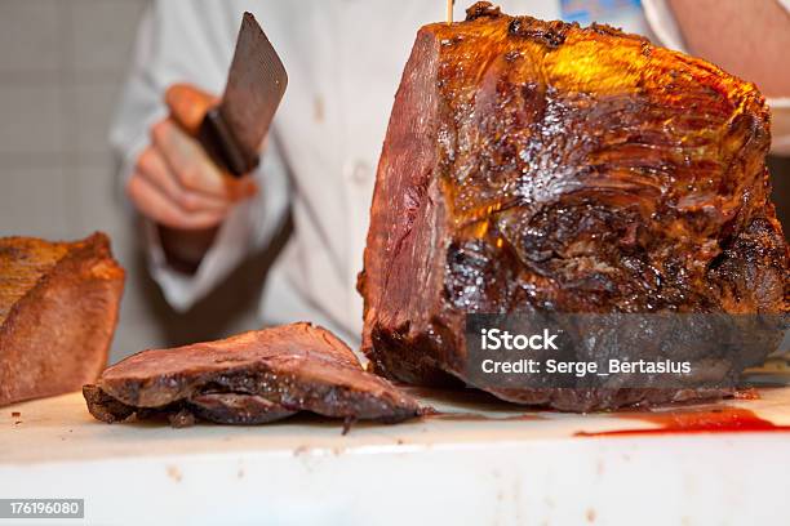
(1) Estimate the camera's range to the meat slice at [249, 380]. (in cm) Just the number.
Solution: 79.6
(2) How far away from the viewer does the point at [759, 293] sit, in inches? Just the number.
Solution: 33.6
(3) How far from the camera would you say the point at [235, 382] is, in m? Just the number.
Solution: 0.796
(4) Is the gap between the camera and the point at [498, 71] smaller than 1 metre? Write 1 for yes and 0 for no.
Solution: 1
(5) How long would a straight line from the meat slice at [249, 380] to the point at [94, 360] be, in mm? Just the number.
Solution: 207
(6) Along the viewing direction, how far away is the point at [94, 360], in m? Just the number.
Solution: 0.960
